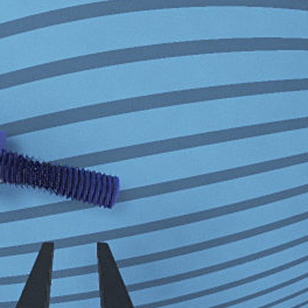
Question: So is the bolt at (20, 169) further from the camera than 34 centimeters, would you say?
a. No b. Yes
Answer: a.

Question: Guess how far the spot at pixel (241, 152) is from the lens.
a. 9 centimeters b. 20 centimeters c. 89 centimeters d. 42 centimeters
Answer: b.

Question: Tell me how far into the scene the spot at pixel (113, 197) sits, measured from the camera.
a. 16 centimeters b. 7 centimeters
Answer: a.

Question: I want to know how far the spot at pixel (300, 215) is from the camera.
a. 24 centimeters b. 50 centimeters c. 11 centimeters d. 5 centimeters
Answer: a.

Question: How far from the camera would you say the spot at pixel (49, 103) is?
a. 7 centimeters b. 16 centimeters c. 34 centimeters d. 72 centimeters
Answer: b.

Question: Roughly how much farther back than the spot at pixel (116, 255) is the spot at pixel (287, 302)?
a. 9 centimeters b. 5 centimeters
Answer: a.

